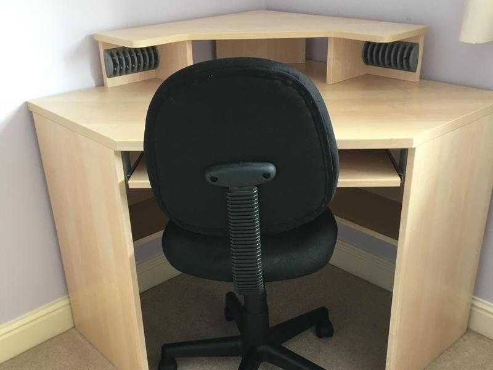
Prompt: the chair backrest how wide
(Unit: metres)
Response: Approximately 0.43 m

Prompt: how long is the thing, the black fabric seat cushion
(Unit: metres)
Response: Approximately 0.42 m

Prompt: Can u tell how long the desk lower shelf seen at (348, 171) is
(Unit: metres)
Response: Approximately 0.66 m

